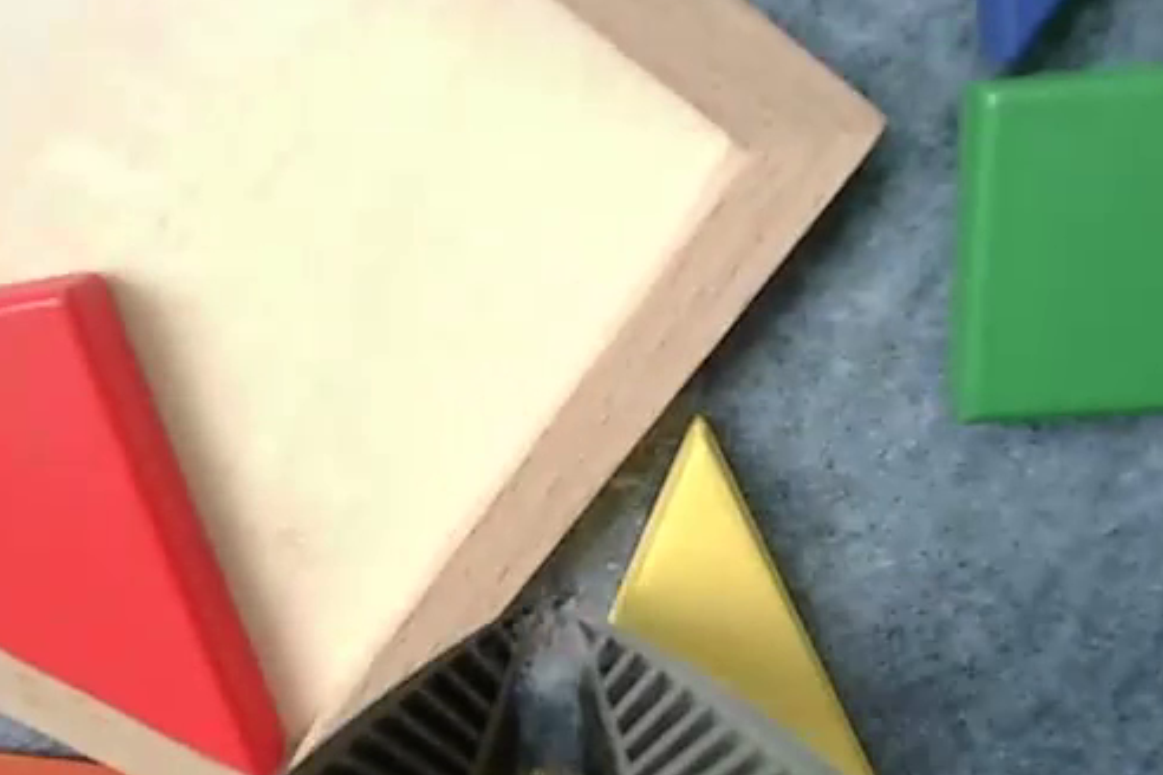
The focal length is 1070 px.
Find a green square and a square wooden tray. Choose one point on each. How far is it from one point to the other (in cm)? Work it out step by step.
Green square: pixel (1138, 237), depth ≈ 10.4 cm
Square wooden tray: pixel (759, 168), depth ≈ 10.7 cm
Offset across the image ≈ 3.7 cm
Depth offset = 10.7 - 10.4 = 0.3 cm
Total distance = √(offset across the image² + depth offset²) = √(3.7² + 0.3²) = 3.7 cm
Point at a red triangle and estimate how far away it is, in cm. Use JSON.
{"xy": [53, 499], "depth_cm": 12.2}
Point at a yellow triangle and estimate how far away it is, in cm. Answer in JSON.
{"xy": [712, 591], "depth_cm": 12.8}
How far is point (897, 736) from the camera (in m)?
0.14
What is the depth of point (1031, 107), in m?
0.10
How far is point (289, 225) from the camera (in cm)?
11.4
